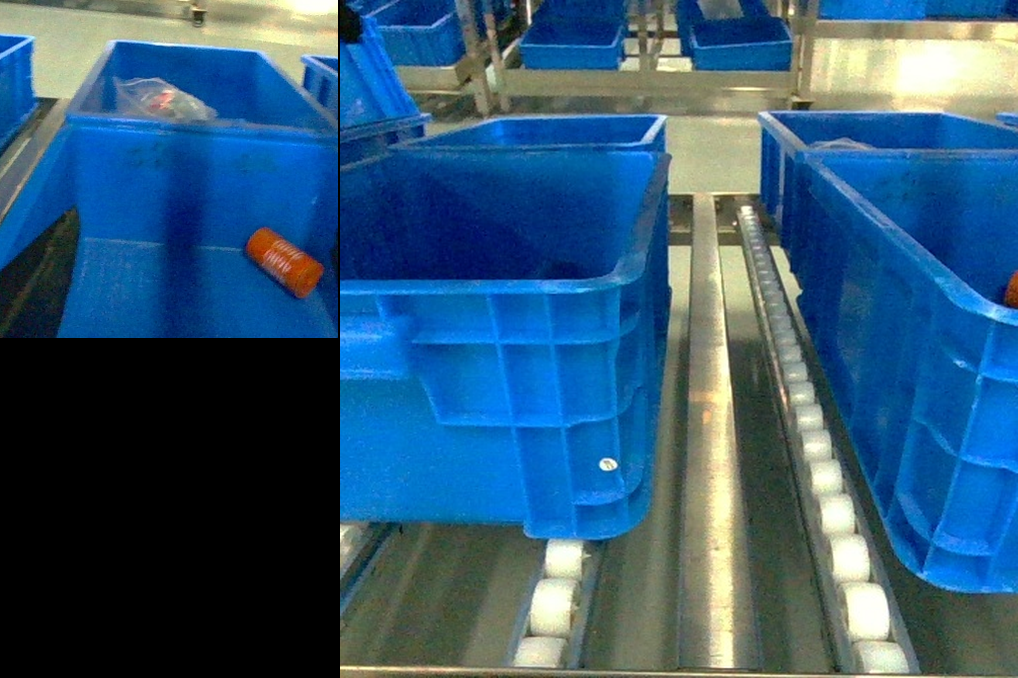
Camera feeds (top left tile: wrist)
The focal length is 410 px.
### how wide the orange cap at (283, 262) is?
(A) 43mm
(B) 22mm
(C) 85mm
(A) 43mm

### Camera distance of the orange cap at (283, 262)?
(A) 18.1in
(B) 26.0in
(A) 18.1in

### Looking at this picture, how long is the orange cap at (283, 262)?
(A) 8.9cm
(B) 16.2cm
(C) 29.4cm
(A) 8.9cm

